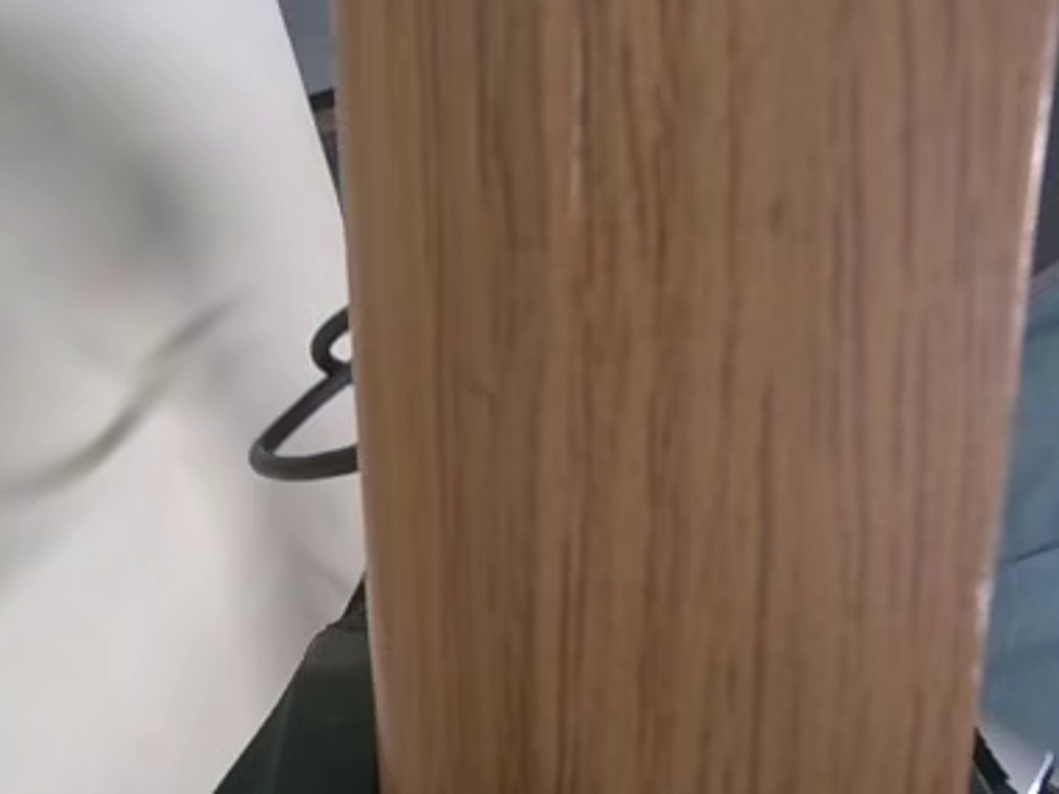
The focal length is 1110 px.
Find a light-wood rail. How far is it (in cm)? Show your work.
Pixel: (706, 416)
Edge pixels: (366, 526), (996, 526)
Size in the image = 996 - 366 = 630 px
Physical size ~ 3.4 cm
Depth = focal length * physical size / size in the image = 1110 * 3.4 / 630 = 6.0 cm
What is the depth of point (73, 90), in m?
0.313
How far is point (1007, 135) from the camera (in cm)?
5.5
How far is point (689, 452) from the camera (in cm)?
5.6
